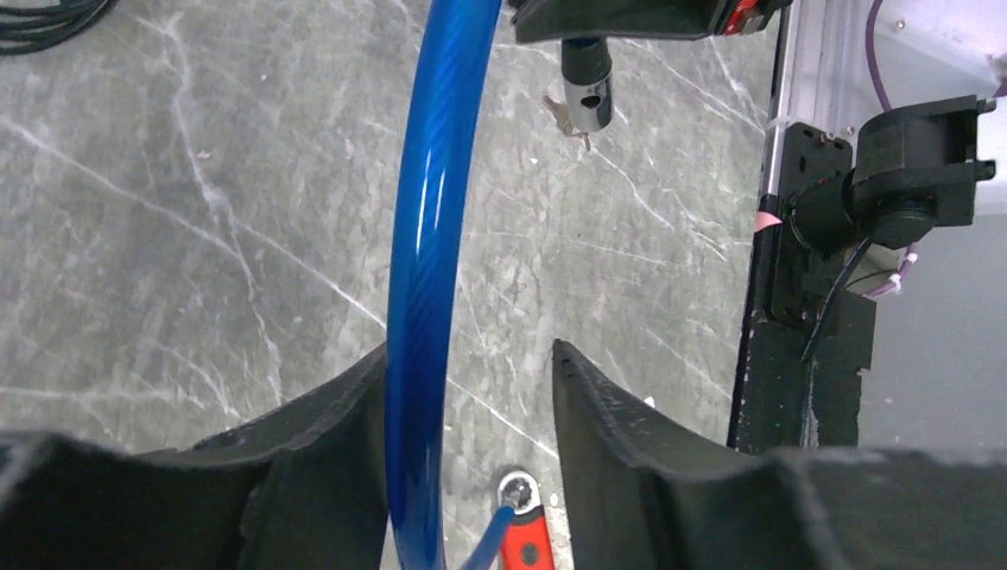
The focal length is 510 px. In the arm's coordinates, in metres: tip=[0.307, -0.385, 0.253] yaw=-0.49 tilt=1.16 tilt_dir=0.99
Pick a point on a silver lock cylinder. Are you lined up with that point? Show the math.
Silver lock cylinder: pixel (586, 59)
Spot straight below the gripper: (429, 394)
Offset right in the image ≈ 0.053 m
Offset up in the image ≈ 0.144 m
Image right, in the arm's axes = (cos(yaw), sin(yaw)) = (cos(-0.49), sin(-0.49)) = (0.882, -0.471)
Image up, in the arm's axes = (-sin(yaw), cos(yaw)) = (0.471, 0.882)
Move = offset right · image right + offset up · image up = 0.053 · (0.882, -0.471) + 0.144 · (0.471, 0.882) = (0.115, 0.102) m
Target = tip + move = (0.307, -0.385) + (0.115, 0.102) = (0.422, -0.283) m
Distance to move = √(0.115² + 0.102²) = 0.154 m
Lined up (within 0.02 m)? 0.154 ≥ 0.02, so no
